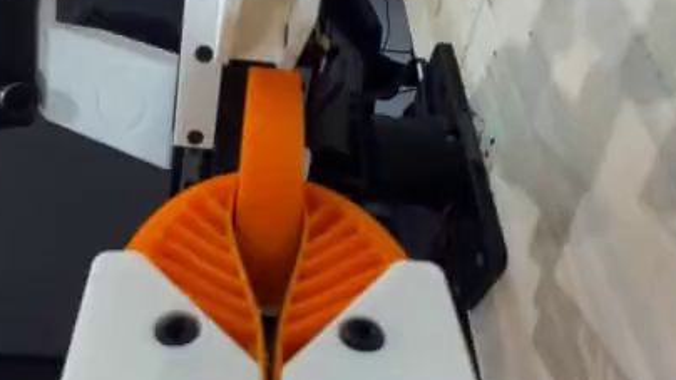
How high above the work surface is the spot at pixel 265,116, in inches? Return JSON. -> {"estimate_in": 6}
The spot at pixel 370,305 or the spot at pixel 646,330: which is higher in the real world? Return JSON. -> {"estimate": "spot at pixel 370,305"}
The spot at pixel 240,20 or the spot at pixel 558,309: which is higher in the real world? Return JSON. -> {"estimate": "spot at pixel 240,20"}
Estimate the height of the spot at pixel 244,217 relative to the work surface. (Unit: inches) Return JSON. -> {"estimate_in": 6}
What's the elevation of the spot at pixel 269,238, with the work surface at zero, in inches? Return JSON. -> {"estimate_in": 6}
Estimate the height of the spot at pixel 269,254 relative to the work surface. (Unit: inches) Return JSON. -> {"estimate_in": 6}
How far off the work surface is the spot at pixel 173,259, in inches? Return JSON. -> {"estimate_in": 7}
